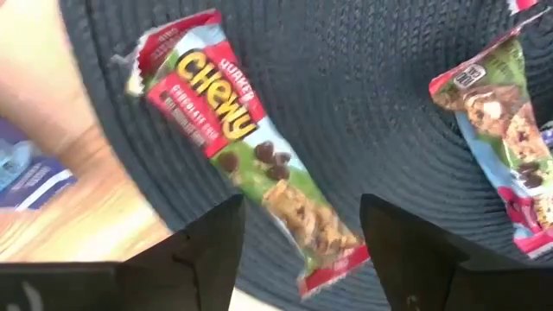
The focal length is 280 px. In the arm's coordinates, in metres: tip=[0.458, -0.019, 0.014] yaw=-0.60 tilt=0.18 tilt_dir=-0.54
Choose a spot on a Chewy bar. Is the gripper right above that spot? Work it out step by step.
Chewy bar: at (251, 148)
Going straight down, the gripper lands at: (304, 204)
Gap right in the image ≈ -0.020 m
Gap up in the image ≈ 0.024 m
Image right, in the arm's axes = (cos(yaw), sin(yaw)) = (cos(-0.60), sin(-0.60)) = (0.825, -0.565)
Image up, in the arm's axes = (-sin(yaw), cos(yaw)) = (0.565, 0.825)
Move = gap right · image right + gap up · image up = -0.020 · (0.825, -0.565) + 0.024 · (0.565, 0.825) = (-0.003, 0.031) m
Target = tip + move = (0.458, -0.019) + (-0.003, 0.031) = (0.455, 0.012) m
Distance to move = √((-0.003)² + 0.031²) = 0.031 m
Lined up (within 0.02 m)? 0.031 ≥ 0.02, so no
